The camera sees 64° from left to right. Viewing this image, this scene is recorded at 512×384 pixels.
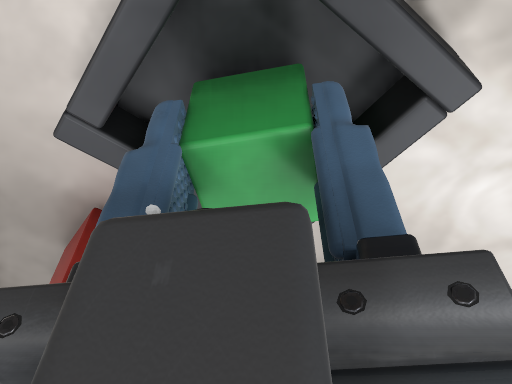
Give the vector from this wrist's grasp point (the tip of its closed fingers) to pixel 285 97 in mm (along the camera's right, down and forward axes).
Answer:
(12, -7, -13)

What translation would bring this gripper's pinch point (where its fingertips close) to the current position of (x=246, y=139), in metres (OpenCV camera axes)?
(-0.001, 0.009, -0.024)

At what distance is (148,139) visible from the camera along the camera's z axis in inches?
5.20

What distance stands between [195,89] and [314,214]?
0.220 ft

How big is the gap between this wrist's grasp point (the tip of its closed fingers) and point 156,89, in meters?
0.050

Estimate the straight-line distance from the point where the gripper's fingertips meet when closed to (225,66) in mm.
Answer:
32

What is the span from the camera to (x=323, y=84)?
14.1cm

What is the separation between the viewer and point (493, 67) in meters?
0.182

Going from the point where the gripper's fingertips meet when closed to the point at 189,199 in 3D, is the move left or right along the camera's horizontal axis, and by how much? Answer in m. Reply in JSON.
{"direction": "left", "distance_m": 0.021}

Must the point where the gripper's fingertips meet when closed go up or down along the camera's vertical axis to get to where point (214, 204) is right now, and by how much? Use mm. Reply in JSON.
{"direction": "down", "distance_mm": 31}

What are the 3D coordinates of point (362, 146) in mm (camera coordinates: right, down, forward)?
(29, -13, 113)

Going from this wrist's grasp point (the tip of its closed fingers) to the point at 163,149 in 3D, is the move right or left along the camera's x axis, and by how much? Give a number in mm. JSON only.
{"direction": "left", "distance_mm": 27}

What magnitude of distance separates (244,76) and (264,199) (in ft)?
0.163

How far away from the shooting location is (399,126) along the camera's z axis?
16.2 cm

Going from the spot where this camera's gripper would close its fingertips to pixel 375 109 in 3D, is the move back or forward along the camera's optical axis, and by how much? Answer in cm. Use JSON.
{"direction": "forward", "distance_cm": 2.0}

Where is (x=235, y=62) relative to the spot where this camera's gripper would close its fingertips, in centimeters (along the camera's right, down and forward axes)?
(-0.7, -2.7, 1.3)

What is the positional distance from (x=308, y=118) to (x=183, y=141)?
41 millimetres

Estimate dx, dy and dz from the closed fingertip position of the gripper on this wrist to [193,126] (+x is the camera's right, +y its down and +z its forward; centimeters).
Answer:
(-2.0, 0.3, -1.5)

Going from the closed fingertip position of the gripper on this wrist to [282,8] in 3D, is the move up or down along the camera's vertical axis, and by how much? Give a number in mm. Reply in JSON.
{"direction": "up", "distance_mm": 43}

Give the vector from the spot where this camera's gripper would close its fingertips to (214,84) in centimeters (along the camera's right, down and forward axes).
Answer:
(-1.5, -1.6, 0.5)
